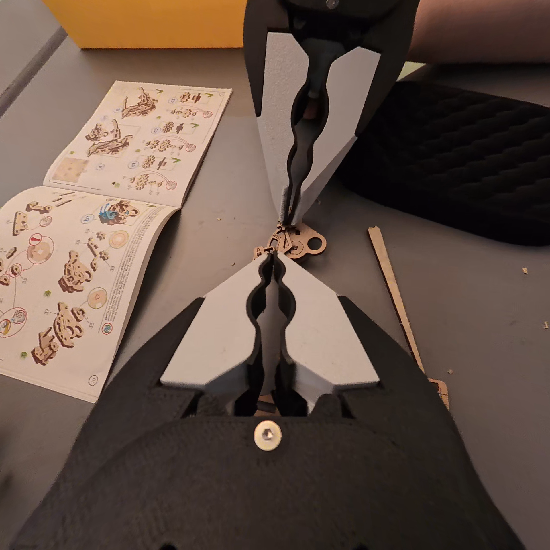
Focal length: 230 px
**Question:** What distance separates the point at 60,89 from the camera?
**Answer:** I'd say 10.7 in.

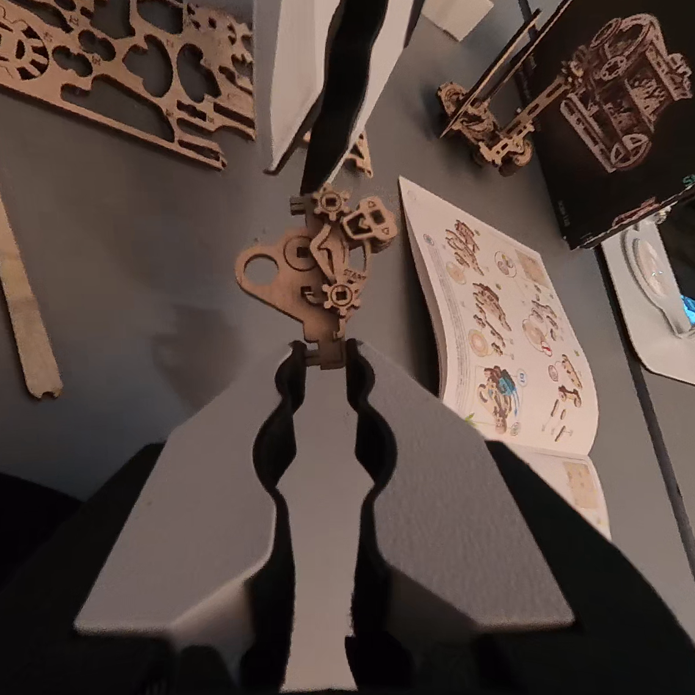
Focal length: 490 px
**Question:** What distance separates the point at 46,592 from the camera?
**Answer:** I'd say 2.5 in.

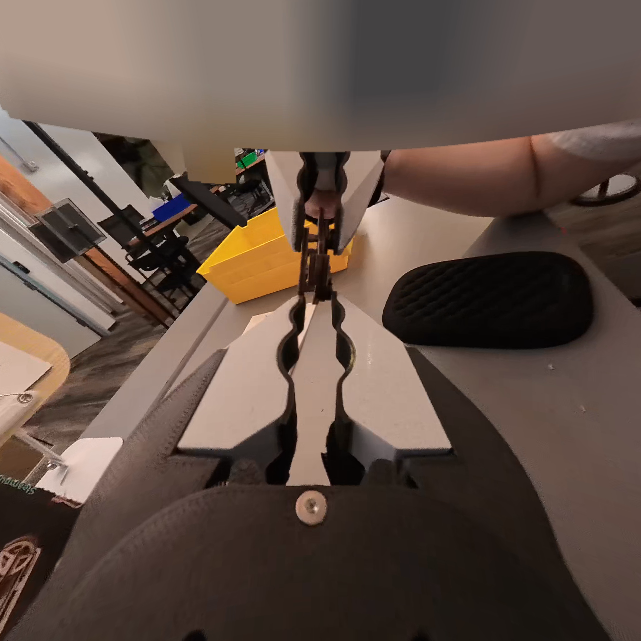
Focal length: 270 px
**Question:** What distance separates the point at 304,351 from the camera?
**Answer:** I'd say 14.5 in.

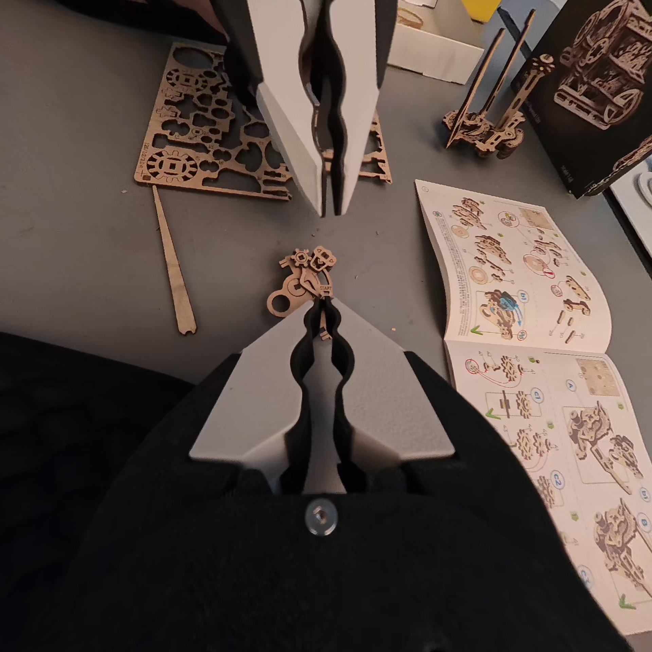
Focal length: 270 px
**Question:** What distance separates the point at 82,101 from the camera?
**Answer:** I'd say 7.6 in.

